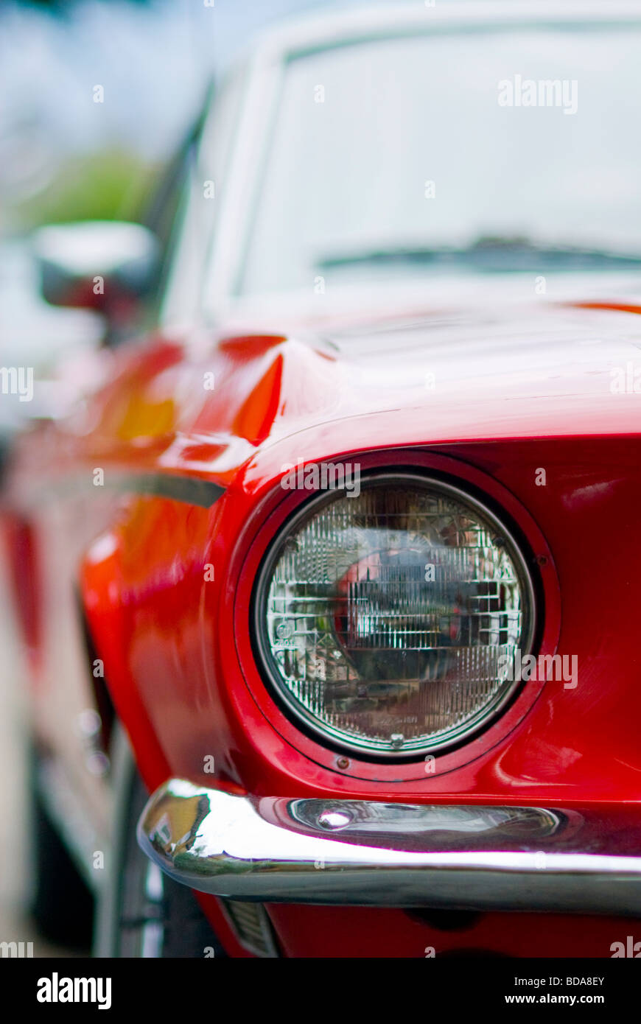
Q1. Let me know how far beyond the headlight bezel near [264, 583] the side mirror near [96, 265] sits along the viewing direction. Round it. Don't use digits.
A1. Twenty-seven inches

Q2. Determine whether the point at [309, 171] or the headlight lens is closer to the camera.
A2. The headlight lens

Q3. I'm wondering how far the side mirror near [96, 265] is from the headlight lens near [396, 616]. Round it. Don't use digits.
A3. Thirty-two inches

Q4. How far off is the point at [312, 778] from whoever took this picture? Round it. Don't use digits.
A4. Thirty-four inches

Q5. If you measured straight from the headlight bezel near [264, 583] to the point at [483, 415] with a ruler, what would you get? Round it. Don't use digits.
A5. Six inches

